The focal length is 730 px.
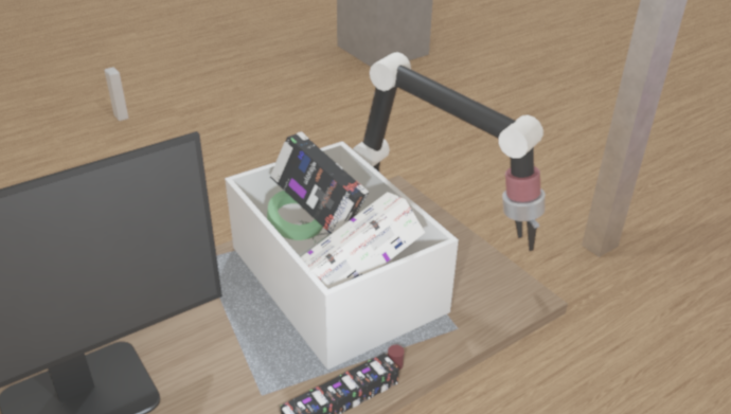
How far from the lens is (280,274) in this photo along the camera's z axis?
50.57 inches

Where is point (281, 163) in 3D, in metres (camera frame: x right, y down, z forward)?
(-0.157, -0.081, 1.357)

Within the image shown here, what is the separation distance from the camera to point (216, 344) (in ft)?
4.17

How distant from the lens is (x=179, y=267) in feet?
3.75

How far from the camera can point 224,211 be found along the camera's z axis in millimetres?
2900

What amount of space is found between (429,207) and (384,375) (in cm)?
52.6

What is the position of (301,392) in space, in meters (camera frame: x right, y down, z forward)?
(-0.105, 0.302, 1.189)

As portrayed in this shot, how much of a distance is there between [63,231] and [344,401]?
0.49 m

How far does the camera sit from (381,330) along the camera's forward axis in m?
1.26

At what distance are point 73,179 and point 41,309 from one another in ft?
0.69

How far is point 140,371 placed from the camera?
120.8cm

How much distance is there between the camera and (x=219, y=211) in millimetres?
2900

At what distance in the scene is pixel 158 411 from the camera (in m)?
1.16

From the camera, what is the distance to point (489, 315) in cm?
133.9

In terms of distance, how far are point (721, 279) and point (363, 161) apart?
69.62 inches

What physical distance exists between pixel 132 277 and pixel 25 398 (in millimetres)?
279

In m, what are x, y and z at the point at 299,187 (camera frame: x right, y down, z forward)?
(-0.122, -0.035, 1.348)

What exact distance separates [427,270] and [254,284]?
35.7 centimetres
